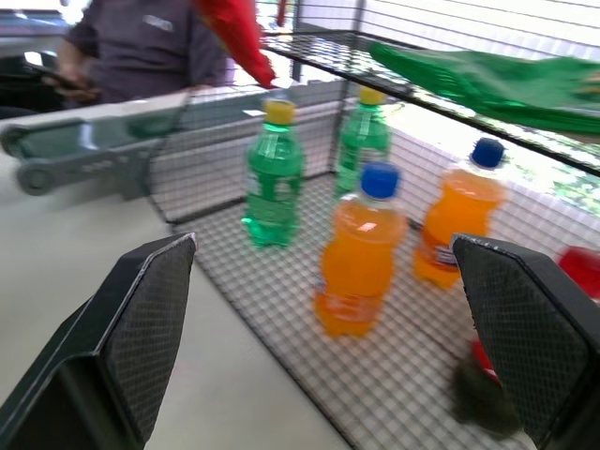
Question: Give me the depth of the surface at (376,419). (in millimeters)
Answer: 270mm

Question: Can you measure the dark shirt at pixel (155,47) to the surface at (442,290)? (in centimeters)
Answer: 108.4cm

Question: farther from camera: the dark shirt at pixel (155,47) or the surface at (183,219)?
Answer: The dark shirt at pixel (155,47)

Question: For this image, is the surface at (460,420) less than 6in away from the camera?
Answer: No

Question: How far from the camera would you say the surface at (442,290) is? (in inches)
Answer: 14.9in

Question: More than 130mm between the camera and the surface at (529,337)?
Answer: No

